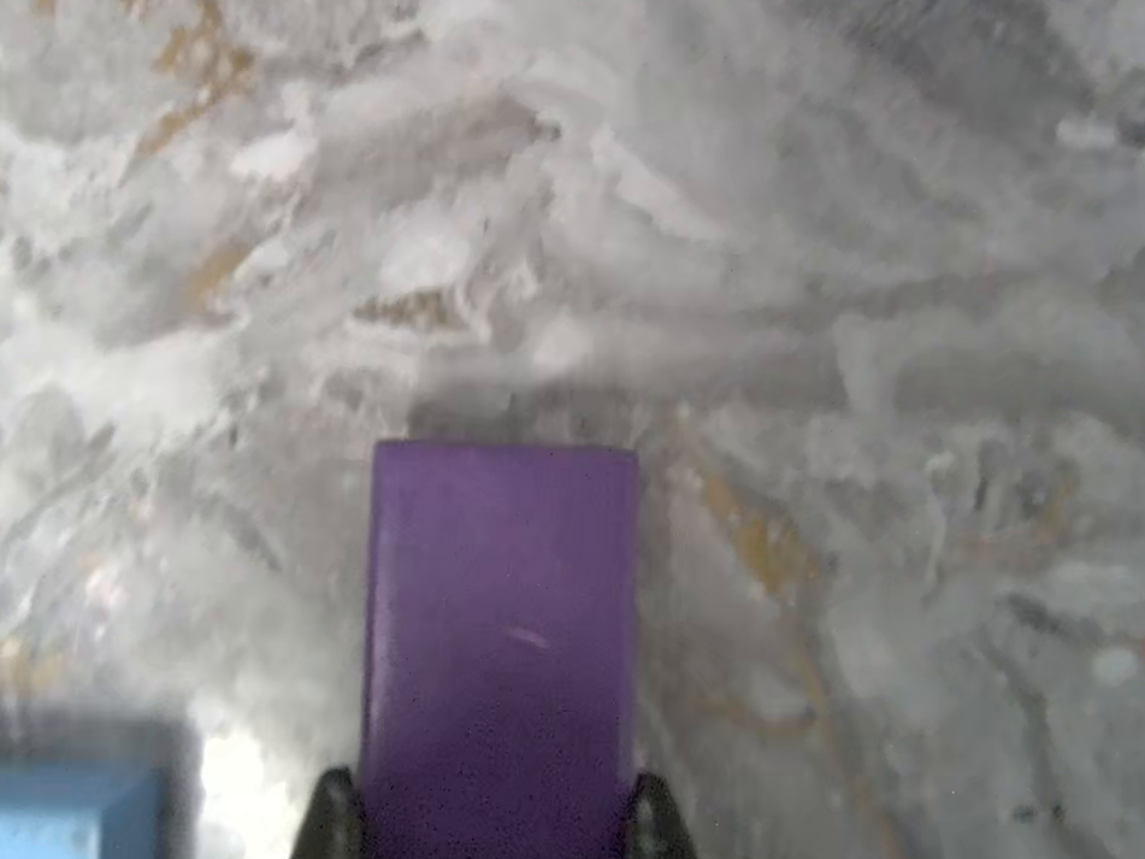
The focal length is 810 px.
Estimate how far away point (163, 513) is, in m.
0.104
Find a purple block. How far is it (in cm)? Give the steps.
Pixel: (506, 528)
Opposite edges: (362, 746), (632, 756)
Apparent span = √((632 − 362)² + (756 − 746)²) = 270 px
True span ≈ 2.9 cm
Distance = focal length × true span ÷ apparent span = 810 × 2.9 ÷ 270 = 8.7 cm
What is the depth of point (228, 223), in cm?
10.8
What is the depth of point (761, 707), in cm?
10.0
